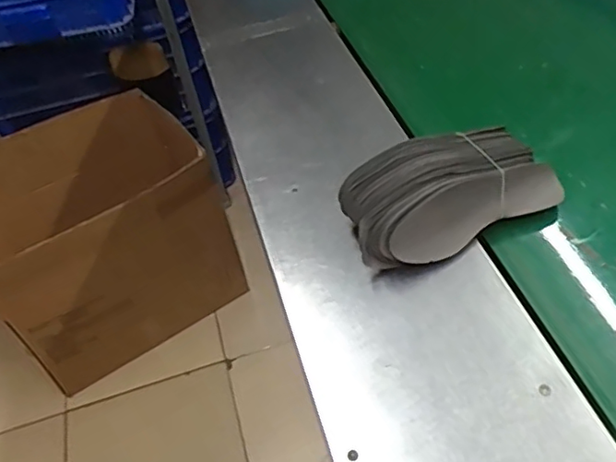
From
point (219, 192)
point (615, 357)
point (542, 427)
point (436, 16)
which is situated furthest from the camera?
point (219, 192)

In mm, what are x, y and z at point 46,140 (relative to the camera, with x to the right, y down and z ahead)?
(-665, -231, 1468)

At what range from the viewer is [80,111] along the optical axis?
1453mm

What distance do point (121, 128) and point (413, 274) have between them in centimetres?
109.0

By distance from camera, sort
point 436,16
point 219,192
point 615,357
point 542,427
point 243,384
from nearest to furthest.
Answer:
point 542,427 → point 615,357 → point 436,16 → point 219,192 → point 243,384

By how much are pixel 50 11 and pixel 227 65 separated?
0.534 m

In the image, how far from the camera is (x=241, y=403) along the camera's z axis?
1.418 metres

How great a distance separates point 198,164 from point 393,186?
681mm

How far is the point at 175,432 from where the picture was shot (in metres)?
1.400

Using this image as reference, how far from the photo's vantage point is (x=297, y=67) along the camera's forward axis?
0.980 m

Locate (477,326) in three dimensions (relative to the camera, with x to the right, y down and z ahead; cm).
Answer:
(17.9, 10.1, 60.4)

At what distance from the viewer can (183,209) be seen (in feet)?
4.209

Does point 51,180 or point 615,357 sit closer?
point 615,357

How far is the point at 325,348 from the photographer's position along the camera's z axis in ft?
2.000

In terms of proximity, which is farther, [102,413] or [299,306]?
[102,413]

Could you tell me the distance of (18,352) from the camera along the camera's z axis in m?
1.647

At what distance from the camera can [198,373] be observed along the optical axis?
4.850 ft

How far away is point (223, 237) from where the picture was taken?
1389 millimetres

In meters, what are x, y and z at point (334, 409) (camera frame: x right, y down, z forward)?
(0.026, 0.176, 0.569)

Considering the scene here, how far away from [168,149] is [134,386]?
620mm

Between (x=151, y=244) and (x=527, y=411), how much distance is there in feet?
3.151

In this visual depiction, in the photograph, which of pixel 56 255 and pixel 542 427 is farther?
pixel 56 255

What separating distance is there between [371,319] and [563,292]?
0.221m
